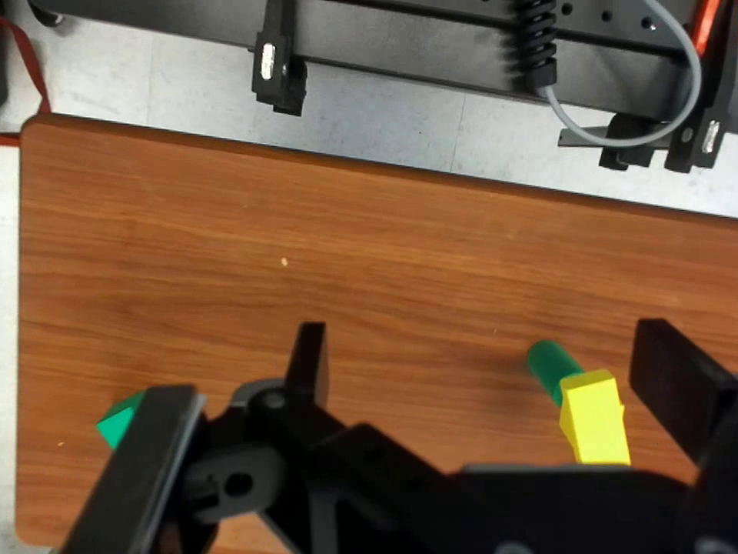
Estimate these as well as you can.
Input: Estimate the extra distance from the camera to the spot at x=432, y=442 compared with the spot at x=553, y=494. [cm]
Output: ~38.2 cm
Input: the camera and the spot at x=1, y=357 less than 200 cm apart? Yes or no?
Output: yes
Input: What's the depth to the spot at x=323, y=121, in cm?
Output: ~118.4 cm
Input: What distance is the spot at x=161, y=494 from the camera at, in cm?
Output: ~8.8 cm
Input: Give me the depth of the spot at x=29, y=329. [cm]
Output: ~45.1 cm
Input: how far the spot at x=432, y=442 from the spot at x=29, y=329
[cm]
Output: ~33.3 cm
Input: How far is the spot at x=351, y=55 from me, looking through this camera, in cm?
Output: ~38.4 cm
